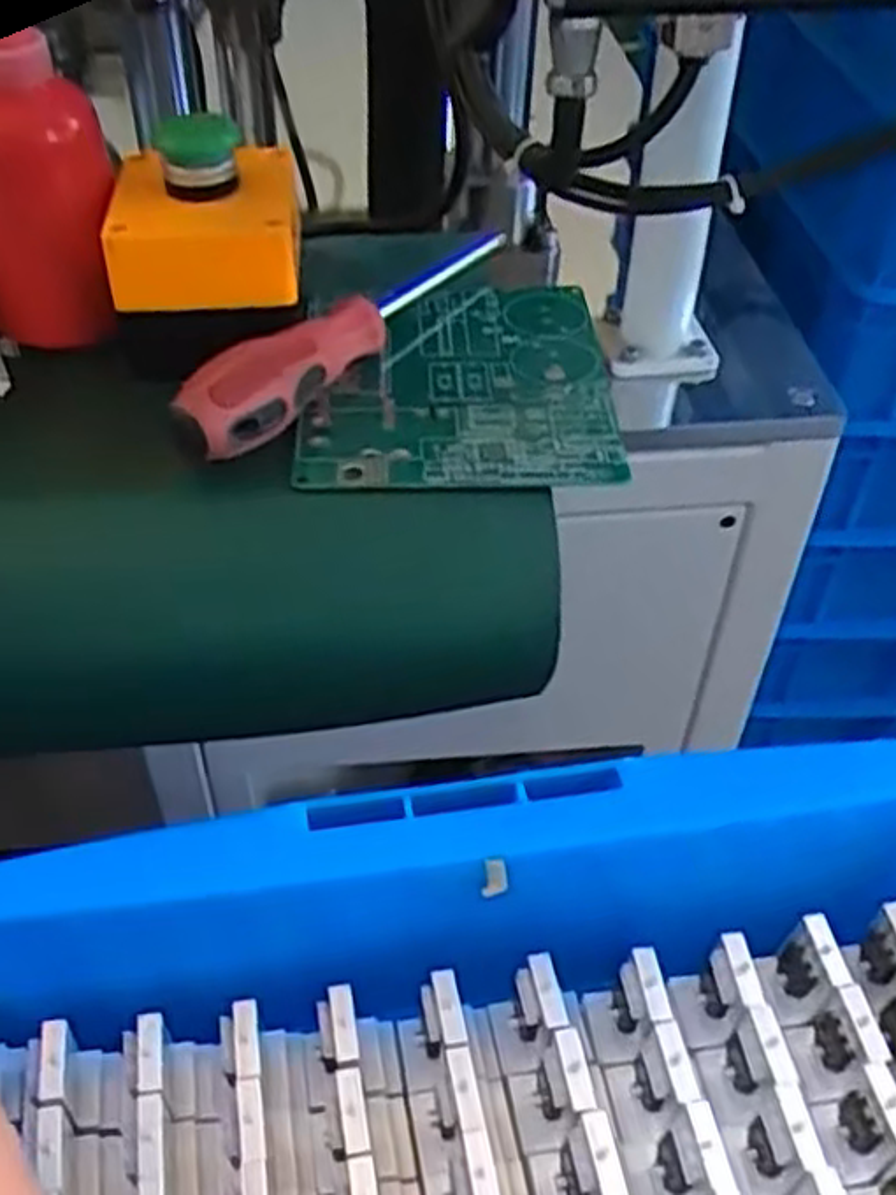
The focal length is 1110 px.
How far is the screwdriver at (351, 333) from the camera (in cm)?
44.2
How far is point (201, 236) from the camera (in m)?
0.405
